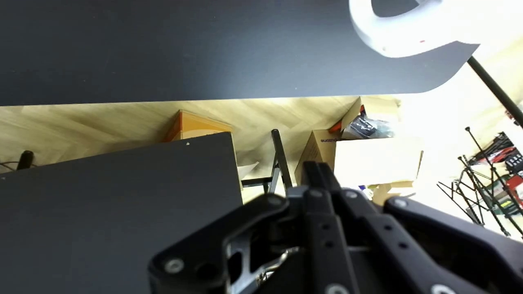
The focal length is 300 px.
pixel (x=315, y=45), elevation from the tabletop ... 0 mm
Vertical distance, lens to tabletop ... 364 mm
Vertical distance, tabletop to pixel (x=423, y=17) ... 169 mm
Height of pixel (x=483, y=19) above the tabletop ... 177 mm
